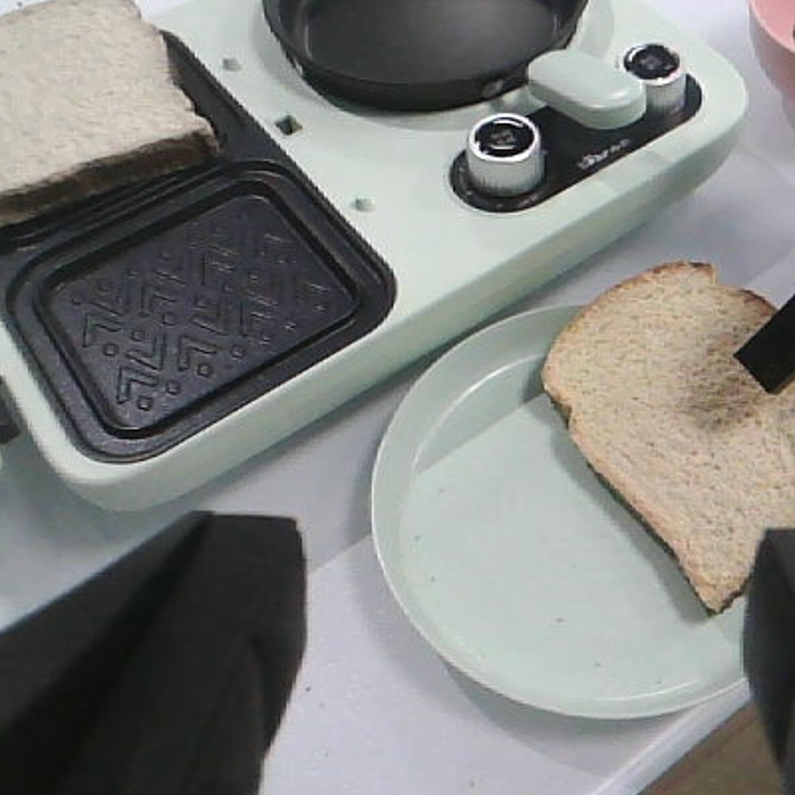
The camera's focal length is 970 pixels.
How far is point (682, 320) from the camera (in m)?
0.416
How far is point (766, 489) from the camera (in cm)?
37.4
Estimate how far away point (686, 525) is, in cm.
37.3
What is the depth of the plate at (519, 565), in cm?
39.7
